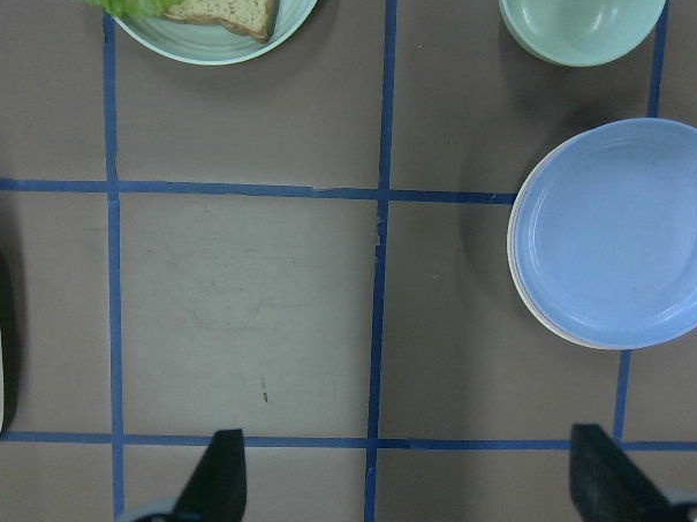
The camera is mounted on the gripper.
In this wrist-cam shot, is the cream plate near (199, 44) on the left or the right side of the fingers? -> left
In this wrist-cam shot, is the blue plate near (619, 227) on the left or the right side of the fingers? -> right
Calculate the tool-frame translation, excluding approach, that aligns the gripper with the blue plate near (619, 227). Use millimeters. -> 221 millimetres to the right and 38 millimetres up
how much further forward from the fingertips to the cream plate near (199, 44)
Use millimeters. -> 318 millimetres
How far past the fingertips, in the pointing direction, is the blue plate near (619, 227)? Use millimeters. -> 340 millimetres
